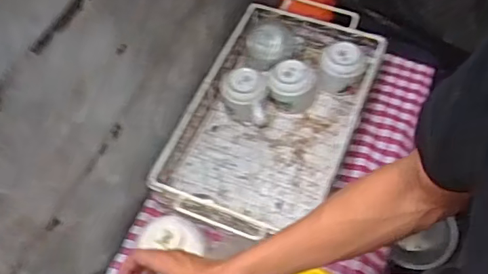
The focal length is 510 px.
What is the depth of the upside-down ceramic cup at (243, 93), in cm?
88.8
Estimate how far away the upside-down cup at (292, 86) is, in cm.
88.7
